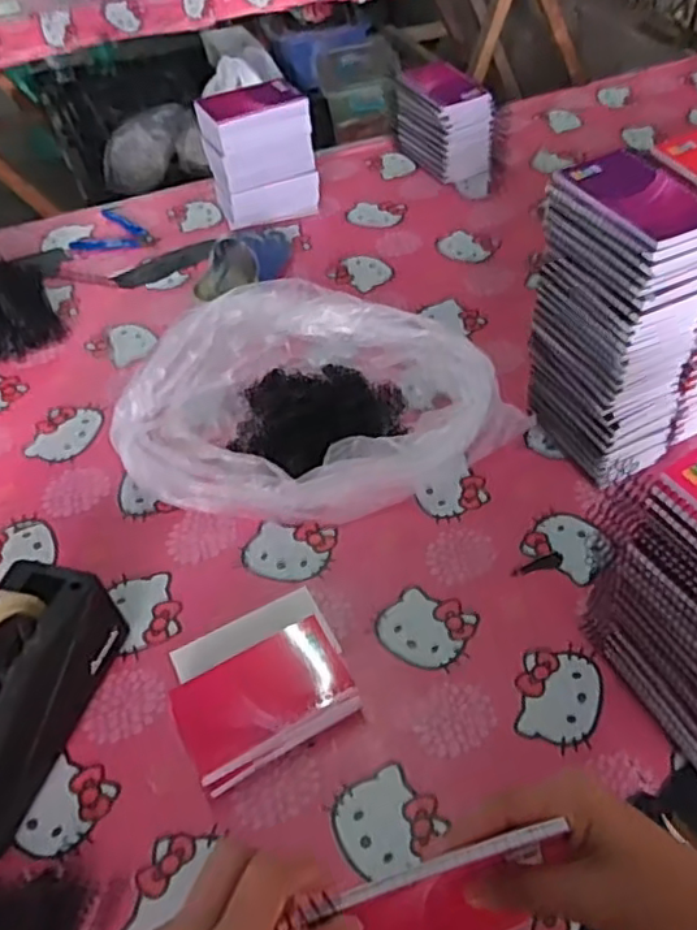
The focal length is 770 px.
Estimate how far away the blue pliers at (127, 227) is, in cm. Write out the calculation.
Opposite edges: (68, 245), (154, 240)
Actual size across the view ≈ 12.5 cm
Apparent size = √((154 − 68)² + (245 − 240)²) = 86 px
Distance from the camera = focal length × actual size ÷ apparent size = 770 × 12.5 ÷ 86 = 111.9 cm
